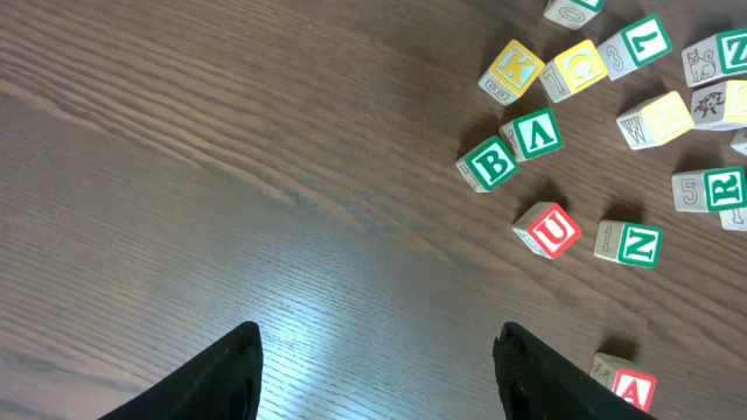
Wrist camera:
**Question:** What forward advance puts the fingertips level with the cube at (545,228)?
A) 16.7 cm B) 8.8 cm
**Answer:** A

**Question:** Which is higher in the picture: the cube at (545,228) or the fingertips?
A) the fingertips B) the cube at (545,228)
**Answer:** B

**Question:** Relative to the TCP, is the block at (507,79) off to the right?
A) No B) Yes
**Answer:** B

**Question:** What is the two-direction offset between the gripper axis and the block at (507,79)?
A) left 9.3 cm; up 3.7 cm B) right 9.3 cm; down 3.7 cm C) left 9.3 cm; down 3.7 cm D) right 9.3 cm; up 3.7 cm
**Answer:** D

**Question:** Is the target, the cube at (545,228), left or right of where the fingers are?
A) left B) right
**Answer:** B

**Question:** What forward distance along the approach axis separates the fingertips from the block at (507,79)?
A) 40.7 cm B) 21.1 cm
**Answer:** B

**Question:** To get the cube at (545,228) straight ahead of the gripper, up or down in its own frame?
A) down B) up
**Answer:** A

